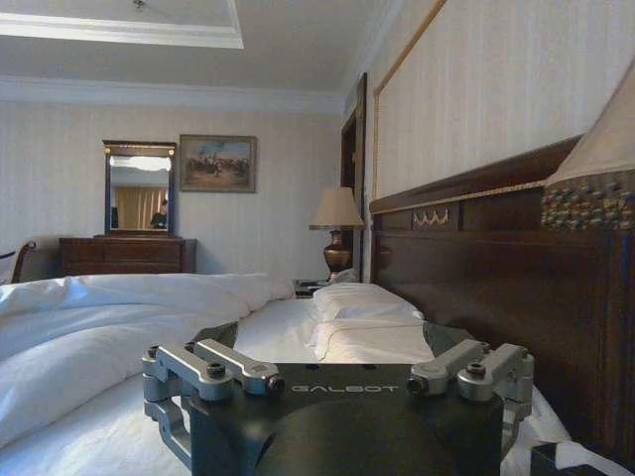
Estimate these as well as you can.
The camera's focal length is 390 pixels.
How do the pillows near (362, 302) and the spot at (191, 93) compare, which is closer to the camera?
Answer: The pillows near (362, 302), by the look of it.
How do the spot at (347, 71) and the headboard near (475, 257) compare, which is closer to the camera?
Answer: The headboard near (475, 257), by the look of it.
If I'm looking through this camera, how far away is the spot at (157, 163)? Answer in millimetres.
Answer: It's roughly 4053 millimetres from the lens.
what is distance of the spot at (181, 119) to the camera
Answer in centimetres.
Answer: Close to 408.9 centimetres.
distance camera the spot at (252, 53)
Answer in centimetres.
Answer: 327.3 centimetres from the camera.
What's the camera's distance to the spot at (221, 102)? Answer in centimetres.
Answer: 411.4 centimetres.
